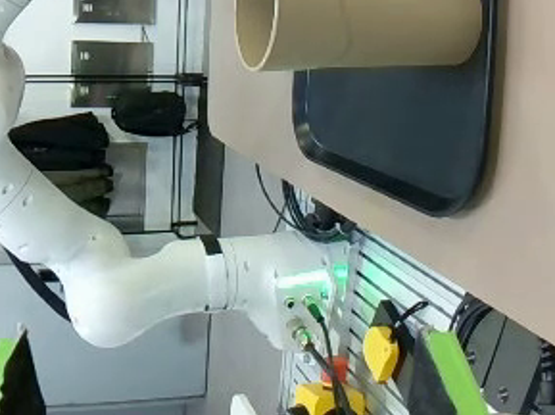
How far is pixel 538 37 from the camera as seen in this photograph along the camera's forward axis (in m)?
0.411

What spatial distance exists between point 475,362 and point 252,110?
1.486 ft

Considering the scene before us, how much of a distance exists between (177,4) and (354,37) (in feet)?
12.861

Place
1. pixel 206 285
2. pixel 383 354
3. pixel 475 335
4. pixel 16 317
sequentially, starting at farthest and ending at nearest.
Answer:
pixel 16 317, pixel 206 285, pixel 383 354, pixel 475 335

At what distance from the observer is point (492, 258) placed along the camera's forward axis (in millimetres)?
471

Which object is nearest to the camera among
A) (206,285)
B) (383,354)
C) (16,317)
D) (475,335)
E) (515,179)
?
(515,179)

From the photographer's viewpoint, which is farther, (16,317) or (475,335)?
(16,317)

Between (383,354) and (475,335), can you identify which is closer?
(475,335)

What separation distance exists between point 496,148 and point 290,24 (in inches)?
6.64

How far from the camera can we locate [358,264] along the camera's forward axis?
0.967 m

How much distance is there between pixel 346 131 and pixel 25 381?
1.859 feet

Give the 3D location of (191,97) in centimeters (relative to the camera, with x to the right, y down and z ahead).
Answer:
(-52.9, -67.9, 421.9)

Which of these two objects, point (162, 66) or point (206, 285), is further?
point (162, 66)

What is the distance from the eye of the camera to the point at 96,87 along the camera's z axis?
4062mm

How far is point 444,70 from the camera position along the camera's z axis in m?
0.511

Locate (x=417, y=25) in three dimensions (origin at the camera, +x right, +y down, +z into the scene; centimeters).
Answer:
(9.4, -11.8, 44.3)

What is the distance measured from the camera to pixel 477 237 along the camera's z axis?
48.9cm

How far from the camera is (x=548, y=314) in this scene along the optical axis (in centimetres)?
41.7

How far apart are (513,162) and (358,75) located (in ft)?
0.775

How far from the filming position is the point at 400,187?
0.574 m

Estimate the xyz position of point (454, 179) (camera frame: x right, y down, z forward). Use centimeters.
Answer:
(13.2, -1.9, 50.9)

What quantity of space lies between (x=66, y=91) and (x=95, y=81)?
0.187 meters

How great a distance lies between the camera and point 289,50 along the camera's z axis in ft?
1.374
